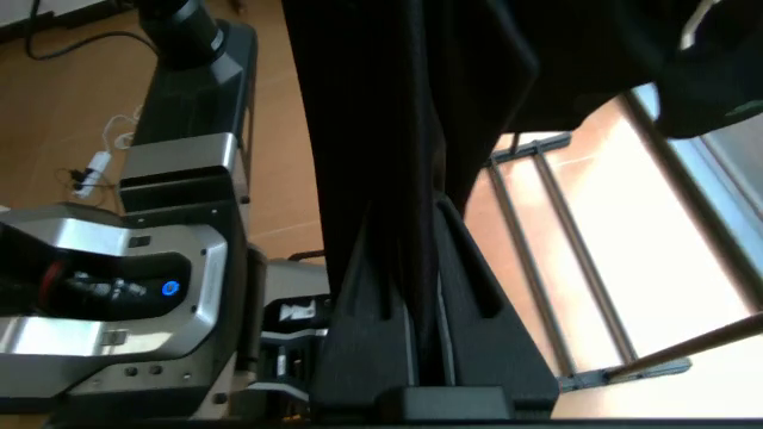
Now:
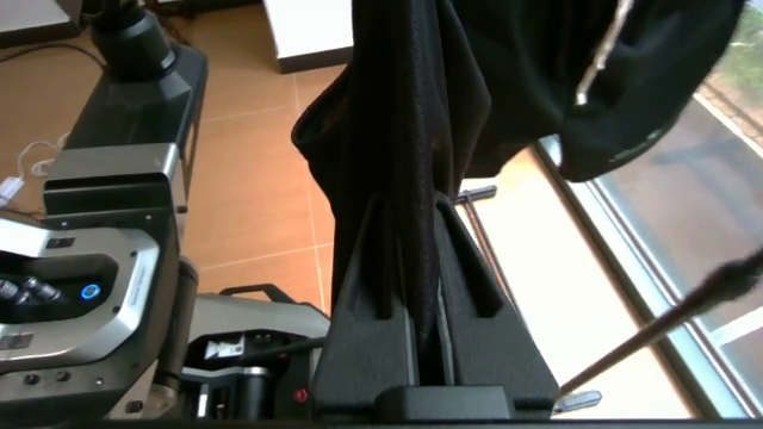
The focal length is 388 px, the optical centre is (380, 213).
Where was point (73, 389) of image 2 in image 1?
[165, 382]
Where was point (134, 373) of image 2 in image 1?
[216, 368]
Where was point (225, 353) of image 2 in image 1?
[298, 315]
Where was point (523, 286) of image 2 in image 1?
[601, 245]
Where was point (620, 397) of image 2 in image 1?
[712, 365]
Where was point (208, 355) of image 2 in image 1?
[282, 317]
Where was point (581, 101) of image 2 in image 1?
[687, 45]
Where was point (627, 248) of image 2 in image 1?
[730, 200]
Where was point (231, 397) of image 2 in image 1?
[306, 357]
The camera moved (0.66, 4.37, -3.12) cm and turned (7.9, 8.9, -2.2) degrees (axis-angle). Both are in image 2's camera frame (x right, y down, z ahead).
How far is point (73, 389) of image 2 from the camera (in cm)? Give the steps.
Same point in image 1: (165, 382)
Lens distortion: small
Without the rotation = (165, 382) rotated by (-7.9, -8.9, 2.2) degrees = (47, 463)
Shift in y = 463 - 389 = 74 px
Pixels from centre = 463 - 213 = 250 px
Depth = (focal length * move down - pixels from centre * move ahead) / shift = (388 * 4.37 - 250 * (-3.12)) / 74 = (1695.56 - (-780)) / 74 = 2475.56 / 74 = 33.5 cm
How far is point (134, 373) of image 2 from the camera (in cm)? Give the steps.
Same point in image 1: (216, 368)
Lens distortion: small
Without the rotation = (216, 368) rotated by (-7.9, -8.9, 2.2) degrees = (116, 443)
Shift in y = 443 - 373 = 70 px
Pixels from centre = 443 - 213 = 230 px
Depth = (focal length * move down - pixels from centre * move ahead) / shift = (388 * 4.37 - 230 * (-3.12)) / 70 = (1695.56 - (-717.6)) / 70 = 2413.16 / 70 = 34.5 cm
